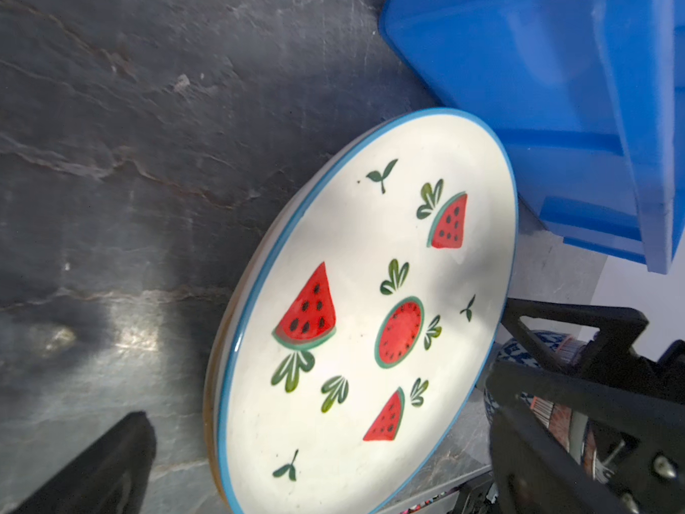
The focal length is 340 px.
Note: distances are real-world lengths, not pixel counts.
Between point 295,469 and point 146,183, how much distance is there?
5.33 inches

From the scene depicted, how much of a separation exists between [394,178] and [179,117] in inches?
3.50

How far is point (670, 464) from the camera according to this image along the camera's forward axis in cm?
14.4

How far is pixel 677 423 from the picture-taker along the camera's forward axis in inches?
5.56

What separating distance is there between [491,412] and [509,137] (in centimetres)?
24.3

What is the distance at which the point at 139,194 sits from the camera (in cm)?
10.4

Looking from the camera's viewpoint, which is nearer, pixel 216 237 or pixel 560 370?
pixel 216 237

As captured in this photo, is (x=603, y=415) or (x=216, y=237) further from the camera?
(x=603, y=415)

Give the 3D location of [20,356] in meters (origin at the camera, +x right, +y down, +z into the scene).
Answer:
(-0.095, 0.027, 0.094)

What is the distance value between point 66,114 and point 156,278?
0.176 ft

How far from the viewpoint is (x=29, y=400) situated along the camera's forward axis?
0.323ft

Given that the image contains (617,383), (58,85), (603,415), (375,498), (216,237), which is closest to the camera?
(58,85)

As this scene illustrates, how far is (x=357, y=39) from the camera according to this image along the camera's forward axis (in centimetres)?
14.8

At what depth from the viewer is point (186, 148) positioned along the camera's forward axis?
0.362 feet

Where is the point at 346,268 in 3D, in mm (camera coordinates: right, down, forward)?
(1, 4, 148)

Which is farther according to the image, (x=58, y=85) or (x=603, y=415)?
(x=603, y=415)

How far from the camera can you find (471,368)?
25.2cm

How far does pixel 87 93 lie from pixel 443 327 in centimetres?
21.4

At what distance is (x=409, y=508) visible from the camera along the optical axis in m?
0.332

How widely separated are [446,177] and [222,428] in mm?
143

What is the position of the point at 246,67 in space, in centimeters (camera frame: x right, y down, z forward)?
(-3.5, -6.4, 11.7)

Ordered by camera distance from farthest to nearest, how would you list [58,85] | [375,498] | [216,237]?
1. [375,498]
2. [216,237]
3. [58,85]

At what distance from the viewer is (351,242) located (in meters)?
0.145
